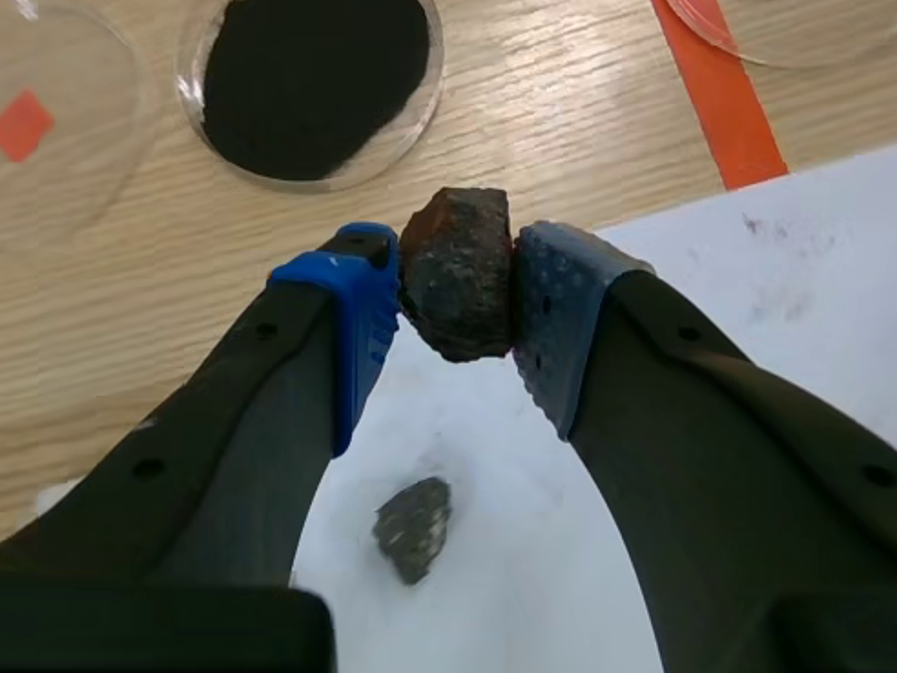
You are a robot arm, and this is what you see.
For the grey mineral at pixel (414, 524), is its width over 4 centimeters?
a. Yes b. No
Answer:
b.
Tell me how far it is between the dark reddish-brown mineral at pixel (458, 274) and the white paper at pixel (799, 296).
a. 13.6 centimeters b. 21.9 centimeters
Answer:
a.
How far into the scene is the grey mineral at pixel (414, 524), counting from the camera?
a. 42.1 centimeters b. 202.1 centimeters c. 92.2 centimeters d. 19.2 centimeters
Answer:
d.
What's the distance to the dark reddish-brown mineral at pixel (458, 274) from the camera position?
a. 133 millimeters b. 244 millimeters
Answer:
a.
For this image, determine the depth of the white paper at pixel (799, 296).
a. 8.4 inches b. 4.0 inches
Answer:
a.
